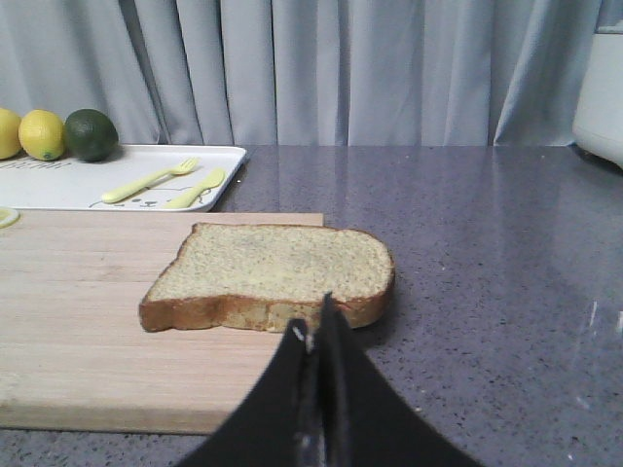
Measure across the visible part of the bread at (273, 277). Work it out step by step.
Real size ~ 14.0 cm
Edge pixels: (159, 277), (393, 277)
Size in pixels = 393 - 159 = 234 px
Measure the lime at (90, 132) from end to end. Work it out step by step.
Real size ~ 6.5 cm
Edge pixels: (72, 152), (107, 116)
Size in pixels = sqrt((107 - 72)**2 + (152 - 116)**2) = 50 px
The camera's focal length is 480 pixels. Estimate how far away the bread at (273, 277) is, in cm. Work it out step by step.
Distance = focal length * real size / size in pixels = 480 * 14.0 / 234 = 28.7 cm
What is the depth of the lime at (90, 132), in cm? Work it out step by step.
Distance = focal length * real size / size in pixels = 480 * 6.5 / 50 = 62.4 cm
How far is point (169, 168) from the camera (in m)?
0.583
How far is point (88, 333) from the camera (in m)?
0.264
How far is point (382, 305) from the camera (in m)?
0.271
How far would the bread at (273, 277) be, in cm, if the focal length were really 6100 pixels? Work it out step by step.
Distance = focal length * real size / size in pixels = 6100 * 14.0 / 234 = 365.0 cm
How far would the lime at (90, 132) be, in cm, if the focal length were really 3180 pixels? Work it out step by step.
Distance = focal length * real size / size in pixels = 3180 * 6.5 / 50 = 413.4 cm
